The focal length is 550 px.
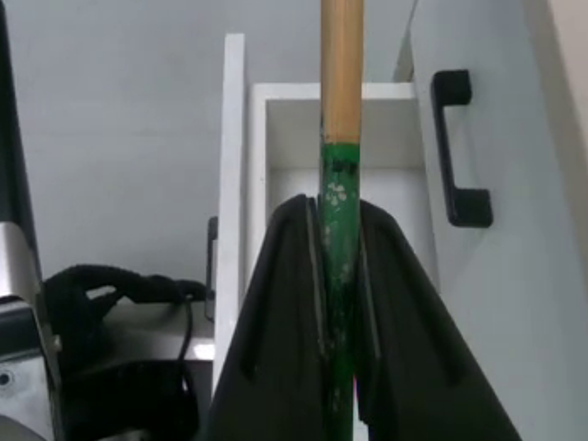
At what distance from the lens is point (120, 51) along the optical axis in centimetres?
117.7

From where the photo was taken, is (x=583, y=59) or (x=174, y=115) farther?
(x=174, y=115)

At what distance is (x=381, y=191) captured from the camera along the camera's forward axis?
0.59 metres

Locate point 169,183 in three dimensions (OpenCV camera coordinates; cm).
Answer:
(-23.6, -7.0, 104.8)

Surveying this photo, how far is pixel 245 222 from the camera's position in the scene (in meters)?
0.46

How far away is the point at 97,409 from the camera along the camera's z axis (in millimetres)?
696

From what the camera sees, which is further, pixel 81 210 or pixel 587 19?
pixel 81 210

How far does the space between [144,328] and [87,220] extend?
0.39m

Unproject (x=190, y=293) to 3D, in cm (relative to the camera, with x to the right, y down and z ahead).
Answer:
(-14.5, 10.2, 76.4)

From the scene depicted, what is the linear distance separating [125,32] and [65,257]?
514 millimetres

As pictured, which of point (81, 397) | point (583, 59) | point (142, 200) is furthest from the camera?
point (142, 200)

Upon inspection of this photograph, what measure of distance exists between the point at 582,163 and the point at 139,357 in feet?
2.12

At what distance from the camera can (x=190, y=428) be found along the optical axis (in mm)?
712

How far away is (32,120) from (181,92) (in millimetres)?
316

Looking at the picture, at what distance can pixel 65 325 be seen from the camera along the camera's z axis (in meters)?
0.68

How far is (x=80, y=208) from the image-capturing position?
3.429ft

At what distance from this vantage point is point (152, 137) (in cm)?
108.9

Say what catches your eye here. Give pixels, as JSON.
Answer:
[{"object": "sticks", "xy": [340, 31]}, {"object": "open white drawer", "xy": [310, 149]}]
